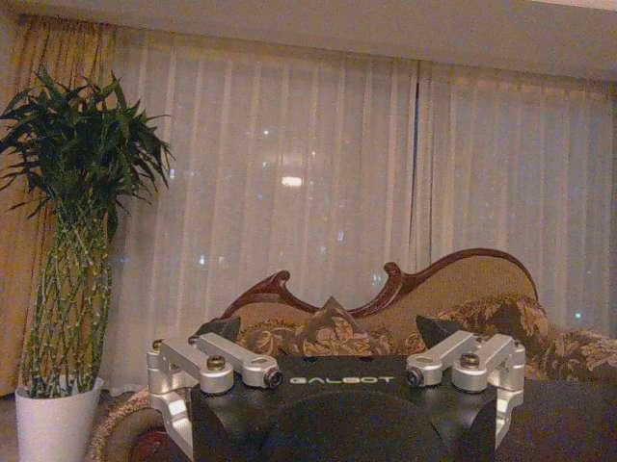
In this picture, how far from the camera is the spot at pixel (566, 232), in m?
Approximately 2.75 meters
How much distance lies between the spot at pixel (566, 232) and the spot at pixel (109, 351), point to point, in m?
Approximately 3.26 meters
does the spot at pixel (374, 337) sit further than 0.7 meters away from the lens
Yes
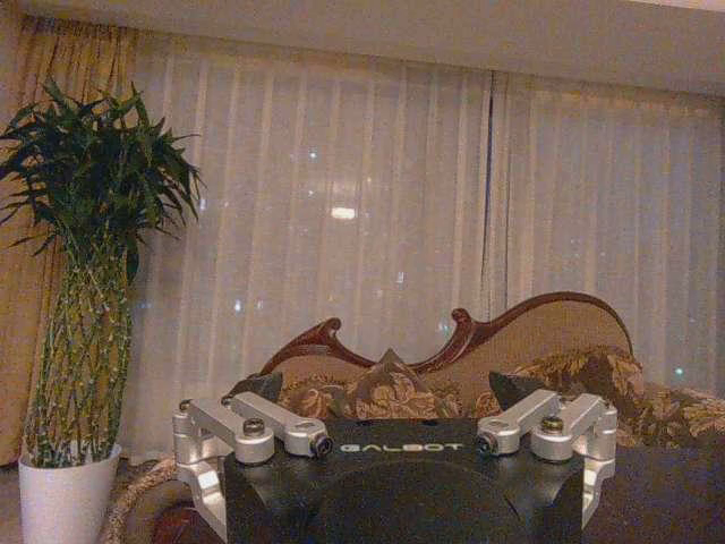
In this picture, how far from the camera is the spot at pixel (324, 28), in m?
Approximately 2.23 meters
How much distance lies between the spot at pixel (632, 52) and the spot at pixel (499, 298), point to point, in m?
Approximately 1.44 meters
does the spot at pixel (179, 34) sit further than 2 meters away from the lens
Yes
